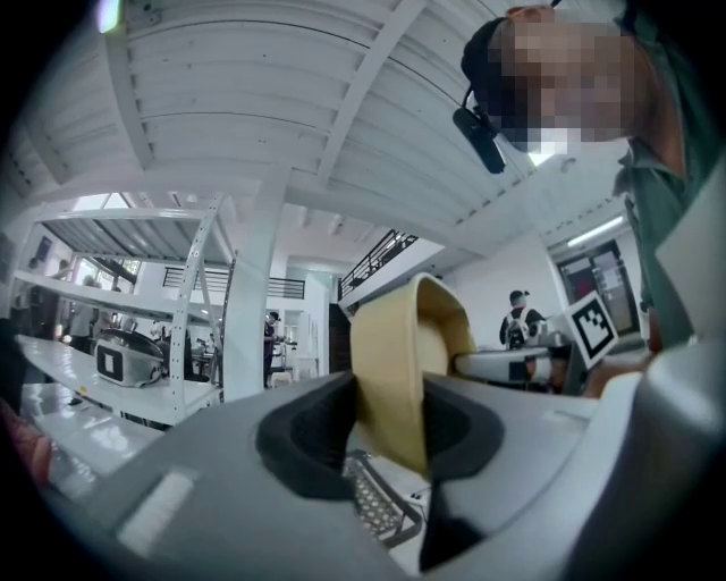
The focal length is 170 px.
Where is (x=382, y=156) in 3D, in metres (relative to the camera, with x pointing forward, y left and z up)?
(1.311, -0.128, 1.209)

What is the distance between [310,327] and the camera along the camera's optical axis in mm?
3856

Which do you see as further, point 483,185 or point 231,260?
point 483,185

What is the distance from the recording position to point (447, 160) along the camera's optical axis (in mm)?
1328

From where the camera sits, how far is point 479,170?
139.8cm

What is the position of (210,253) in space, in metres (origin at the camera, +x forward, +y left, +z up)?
(0.873, 1.036, 0.237)

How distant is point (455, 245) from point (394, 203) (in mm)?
1245

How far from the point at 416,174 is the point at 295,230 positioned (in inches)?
247.99

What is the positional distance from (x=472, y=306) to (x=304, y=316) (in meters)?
4.08

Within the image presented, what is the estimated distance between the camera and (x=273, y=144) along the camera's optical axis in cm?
108.2

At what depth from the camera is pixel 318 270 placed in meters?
7.28

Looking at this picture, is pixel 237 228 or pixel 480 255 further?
pixel 237 228

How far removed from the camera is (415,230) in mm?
2069

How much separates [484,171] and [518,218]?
1.25m

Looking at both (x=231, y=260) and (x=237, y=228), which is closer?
(x=231, y=260)

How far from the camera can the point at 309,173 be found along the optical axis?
1.43 meters

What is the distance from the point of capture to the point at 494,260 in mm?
2887

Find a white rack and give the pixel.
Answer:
(179, 329)
